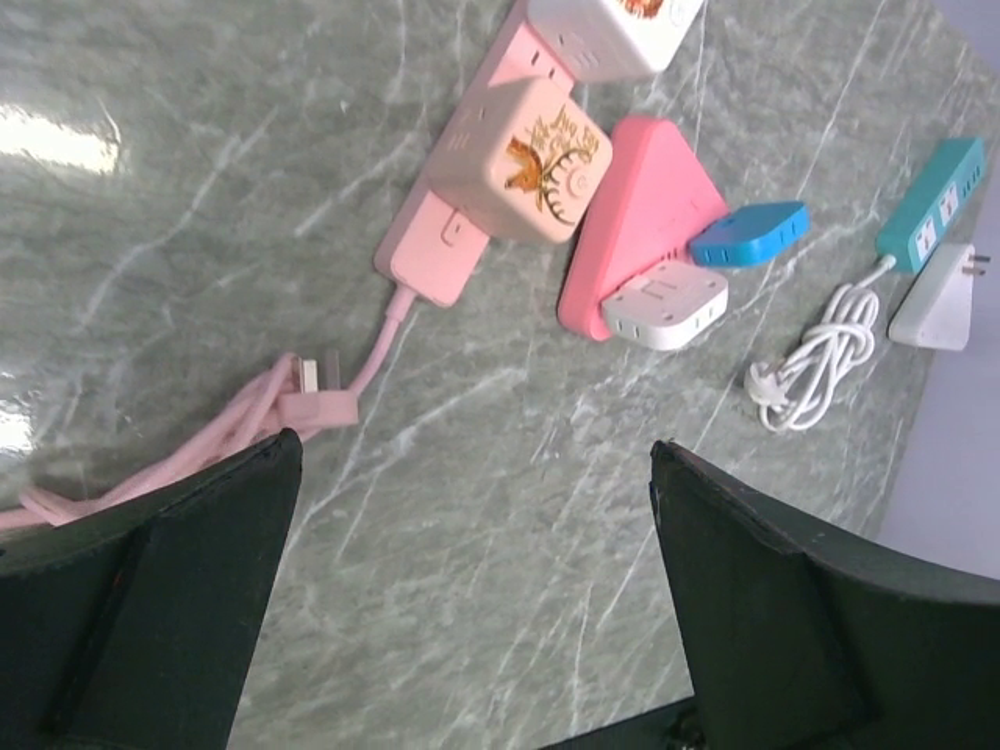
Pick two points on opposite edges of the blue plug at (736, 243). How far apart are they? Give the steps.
Actual span ≈ 7.3 cm
Edges: (697, 263), (807, 208)
Span in the image = sqrt((807 - 697)^2 + (263 - 208)^2) = 123 px
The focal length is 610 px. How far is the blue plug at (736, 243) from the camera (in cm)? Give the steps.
Distance = focal length * actual span / span in the image = 610 * 7.3 / 123 = 36.2 cm
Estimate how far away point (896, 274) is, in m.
0.647
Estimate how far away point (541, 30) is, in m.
0.305
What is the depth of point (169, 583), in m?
0.093
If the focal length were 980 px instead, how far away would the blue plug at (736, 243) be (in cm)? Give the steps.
Distance = focal length * actual span / span in the image = 980 * 7.3 / 123 = 58.2 cm
